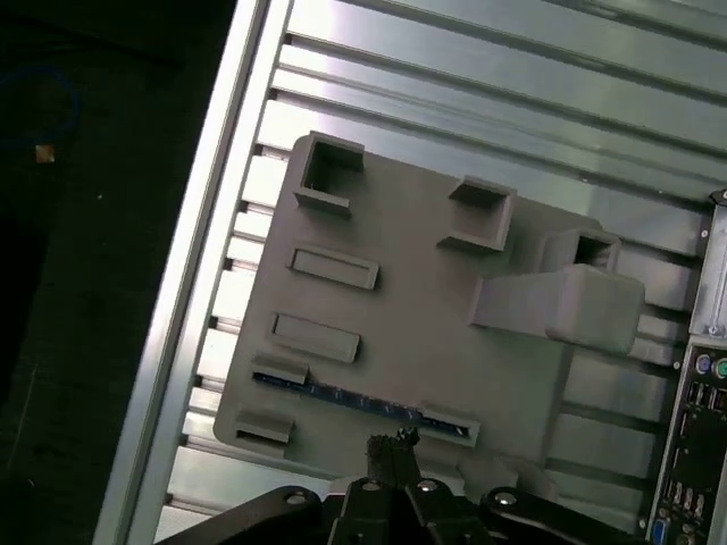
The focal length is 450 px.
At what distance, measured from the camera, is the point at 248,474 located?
29.2 cm

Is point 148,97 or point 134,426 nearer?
point 134,426

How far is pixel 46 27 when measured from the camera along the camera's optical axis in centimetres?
104.1

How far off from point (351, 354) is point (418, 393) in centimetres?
5.3

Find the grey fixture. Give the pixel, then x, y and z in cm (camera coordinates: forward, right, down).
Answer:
(420,284), at (29.5, 3.8, 0.4)

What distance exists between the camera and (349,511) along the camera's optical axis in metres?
0.101

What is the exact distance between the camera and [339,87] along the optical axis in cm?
30.4

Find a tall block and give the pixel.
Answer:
(568, 301)

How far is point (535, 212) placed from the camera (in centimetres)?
30.0

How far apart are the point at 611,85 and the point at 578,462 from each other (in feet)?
0.860

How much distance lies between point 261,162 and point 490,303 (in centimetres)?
17.3

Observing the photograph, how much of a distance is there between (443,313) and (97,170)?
107.3cm

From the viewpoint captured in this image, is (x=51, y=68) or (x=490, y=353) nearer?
(x=490, y=353)

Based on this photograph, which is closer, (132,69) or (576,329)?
(576,329)

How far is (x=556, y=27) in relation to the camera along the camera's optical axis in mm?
312

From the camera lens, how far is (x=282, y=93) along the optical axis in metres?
0.305

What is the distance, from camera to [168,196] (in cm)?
107.0

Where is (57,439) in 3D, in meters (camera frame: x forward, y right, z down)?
(1.041, -0.713, 0.378)

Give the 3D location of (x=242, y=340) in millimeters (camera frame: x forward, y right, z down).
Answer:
(289, -77, 39)
